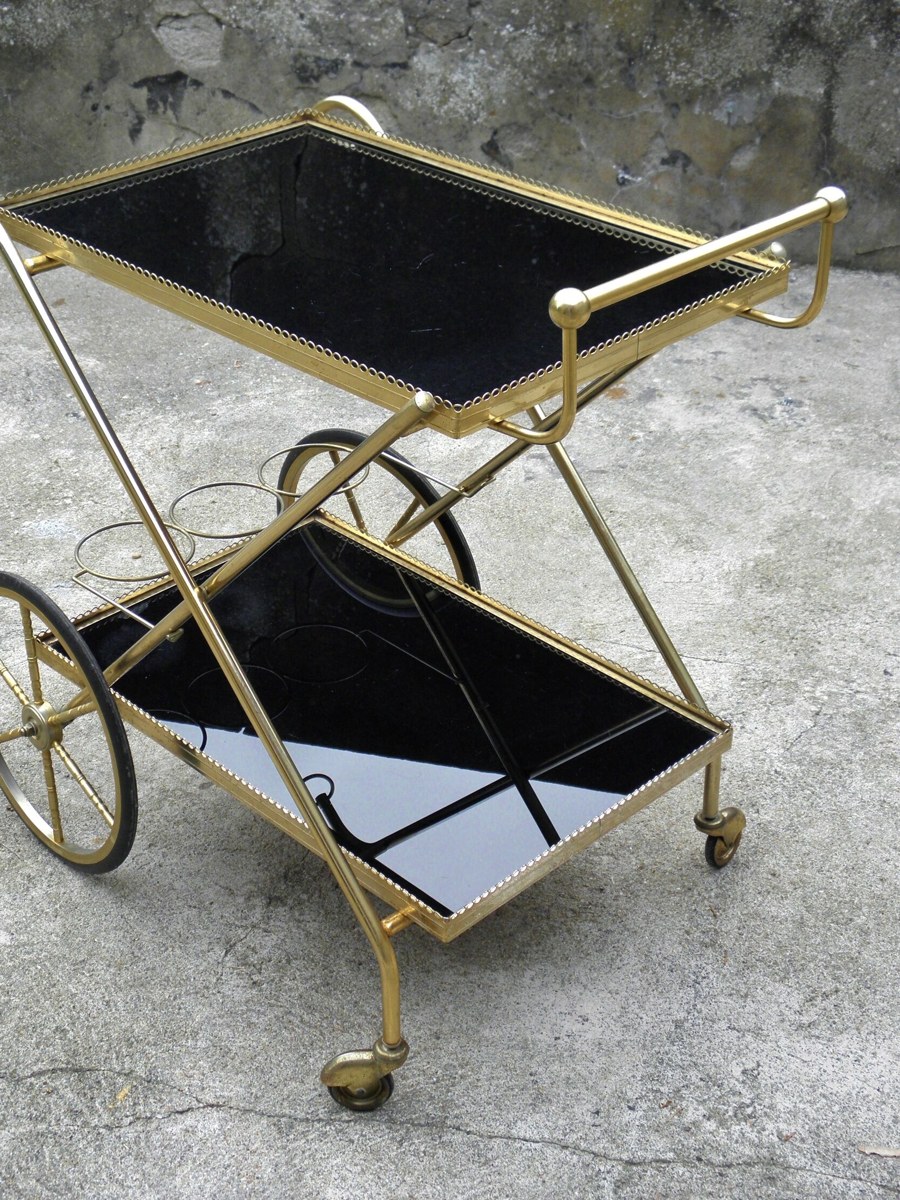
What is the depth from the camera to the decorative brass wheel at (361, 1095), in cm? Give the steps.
Opposite edges: (332, 1097), (394, 1084)
Actual span across the line of sight ≈ 5.5 cm
Span in the image = √((394 − 332)² + (1097 − 1084)²) = 63 px
Focal length ≈ 1750 px
Depth = focal length × actual span ÷ span in the image = 1750 × 5.5 ÷ 63 = 152.8 cm
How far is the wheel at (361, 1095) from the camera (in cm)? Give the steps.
Opposite edges: (332, 1097), (394, 1084)
Actual span across the line of sight ≈ 5.5 cm
Span in the image = √((394 − 332)² + (1097 − 1084)²) = 63 px
Depth = focal length × actual span ÷ span in the image = 1750 × 5.5 ÷ 63 = 152.8 cm
